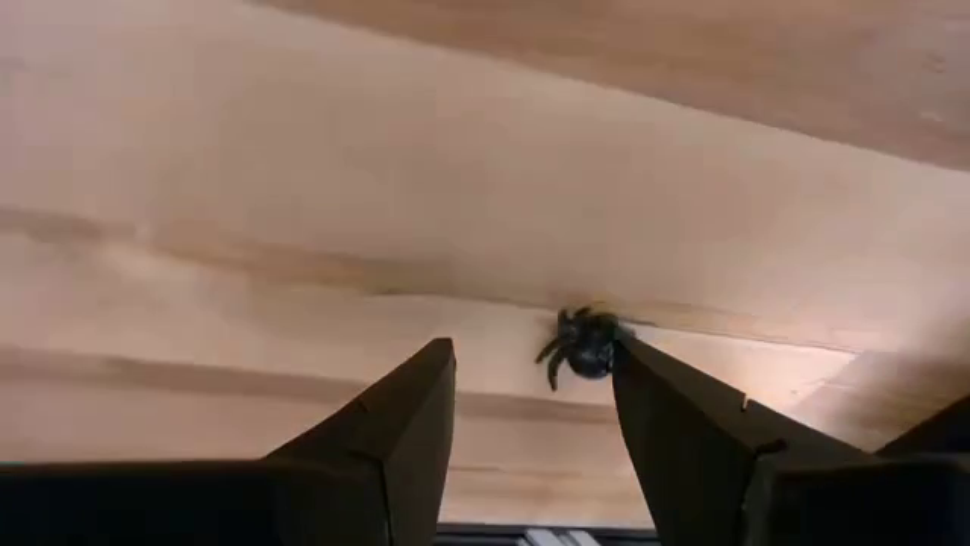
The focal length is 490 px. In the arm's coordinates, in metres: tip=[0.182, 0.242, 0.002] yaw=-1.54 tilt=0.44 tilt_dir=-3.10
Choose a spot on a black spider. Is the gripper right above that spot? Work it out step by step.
Black spider: at (582, 343)
Going straight down, the gripper lands at: (539, 329)
Error right in the picture ≈ 0.010 m
Error up in the picture ≈ -0.002 m
Picture right, in the arm's axes = (cos(yaw), sin(yaw)) = (cos(-1.54), sin(-1.54)) = (0.031, -1.000)
Picture up, in the arm's axes = (-sin(yaw), cos(yaw)) = (1.000, 0.031)
Move = error right × picture right + error up × picture up = 0.010 × (0.031, -1.000) + (-0.002) × (1.000, 0.031) = (-0.002, -0.010) m
Target = tip + move = (0.182, 0.242) + (-0.002, -0.010) = (0.180, 0.232) m
Distance to move = √((-0.002)² + (-0.010)²) = 0.010 m
Lined up (within 0.02 m)? 0.010 < 0.02, so yes
